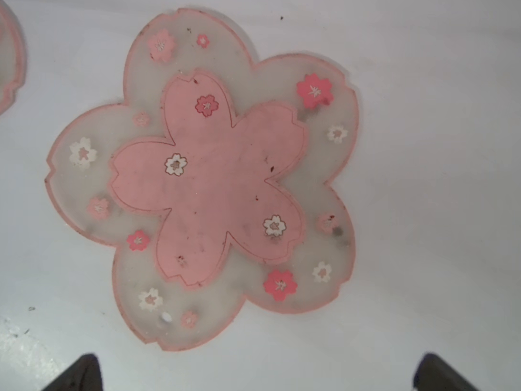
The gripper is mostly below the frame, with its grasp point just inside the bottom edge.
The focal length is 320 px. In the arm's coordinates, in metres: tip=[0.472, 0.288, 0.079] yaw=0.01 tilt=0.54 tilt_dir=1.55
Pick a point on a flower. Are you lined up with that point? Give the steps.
Flower: pixel (313, 89)
Going straight down, the gripper lands at: (249, 309)
Offset right in the image ≈ 0.032 m
Offset up in the image ≈ 0.104 m
Image right, in the arm's axes = (cos(yaw), sin(yaw)) = (cos(0.01), sin(0.01)) = (1.000, 0.010)
Image up, in the arm's axes = (-sin(yaw), cos(yaw)) = (-0.010, 1.000)
Move = offset right × image right + offset up × image up = 0.032 × (1.000, 0.010) + 0.104 × (-0.010, 1.000) = (0.031, 0.104) m
Target = tip + move = (0.472, 0.288) + (0.031, 0.104) = (0.503, 0.392) m
Distance to move = √(0.031² + 0.104²) = 0.109 m
Lined up (within 0.02 m)? 0.109 ≥ 0.02, so no
